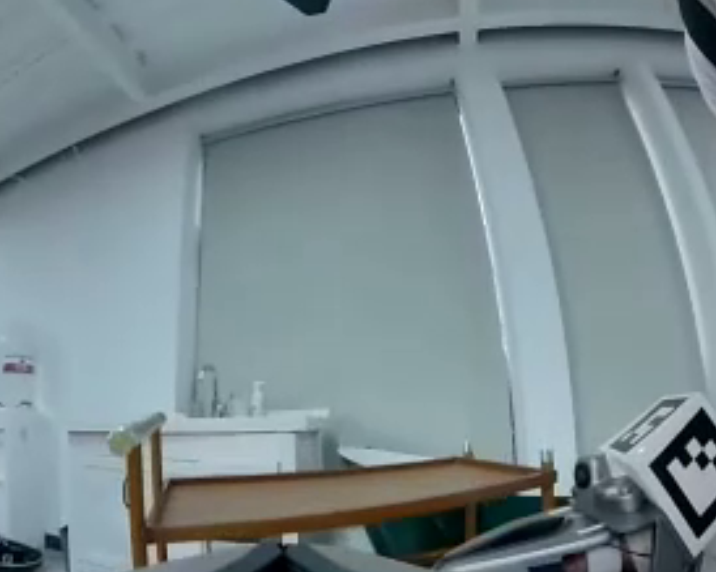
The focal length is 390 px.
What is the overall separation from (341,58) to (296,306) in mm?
1529

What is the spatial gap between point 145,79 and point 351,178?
1.466 metres

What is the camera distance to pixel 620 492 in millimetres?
193

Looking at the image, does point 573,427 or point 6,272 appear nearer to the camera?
point 573,427

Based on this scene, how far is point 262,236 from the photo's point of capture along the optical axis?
7.159ft

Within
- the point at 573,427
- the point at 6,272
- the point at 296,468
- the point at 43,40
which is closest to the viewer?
the point at 296,468

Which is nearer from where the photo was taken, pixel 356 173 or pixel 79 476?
pixel 79 476

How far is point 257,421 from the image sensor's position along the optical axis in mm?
1212

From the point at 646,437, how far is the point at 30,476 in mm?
2665

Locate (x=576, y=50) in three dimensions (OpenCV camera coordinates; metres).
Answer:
(1.280, -1.380, 2.073)

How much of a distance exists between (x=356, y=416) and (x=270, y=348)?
56.7 centimetres

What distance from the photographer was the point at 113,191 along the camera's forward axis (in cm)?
227.4

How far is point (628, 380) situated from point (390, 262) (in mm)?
1297

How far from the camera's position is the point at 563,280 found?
1888 mm

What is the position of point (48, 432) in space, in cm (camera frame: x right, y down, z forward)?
(-187.0, 84.8, 181.8)

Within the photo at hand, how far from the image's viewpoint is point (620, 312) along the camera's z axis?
5.918 ft

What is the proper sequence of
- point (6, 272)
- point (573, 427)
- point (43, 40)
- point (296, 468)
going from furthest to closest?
point (6, 272) → point (43, 40) → point (573, 427) → point (296, 468)

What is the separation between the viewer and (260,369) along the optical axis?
1.942 meters

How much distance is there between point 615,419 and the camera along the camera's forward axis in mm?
1649

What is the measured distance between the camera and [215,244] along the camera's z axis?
221.3 centimetres

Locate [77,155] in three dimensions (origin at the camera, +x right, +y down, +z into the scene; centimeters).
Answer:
(-204.9, -106.2, 247.6)

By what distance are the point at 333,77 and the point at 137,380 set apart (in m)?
2.053
